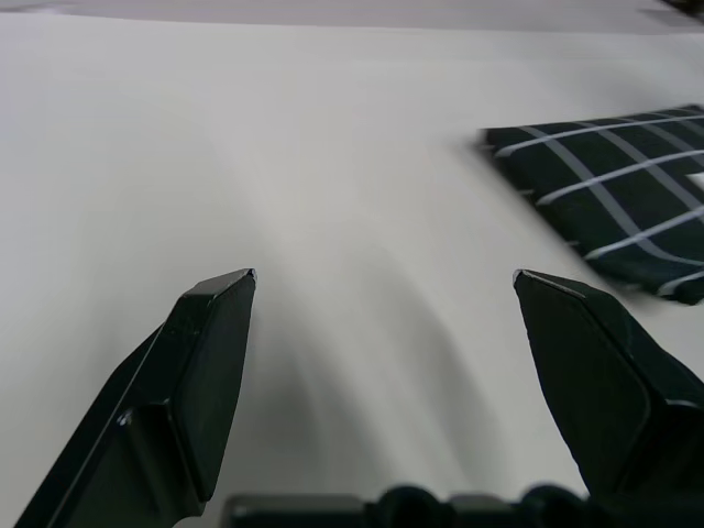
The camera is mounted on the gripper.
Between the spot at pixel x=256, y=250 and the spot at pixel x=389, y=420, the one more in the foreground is the spot at pixel x=389, y=420.
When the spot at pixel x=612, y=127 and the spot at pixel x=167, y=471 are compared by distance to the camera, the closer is the spot at pixel x=167, y=471.
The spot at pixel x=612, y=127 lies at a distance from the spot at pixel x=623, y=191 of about 0.07 metres.
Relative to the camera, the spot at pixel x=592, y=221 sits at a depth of 0.21 metres.
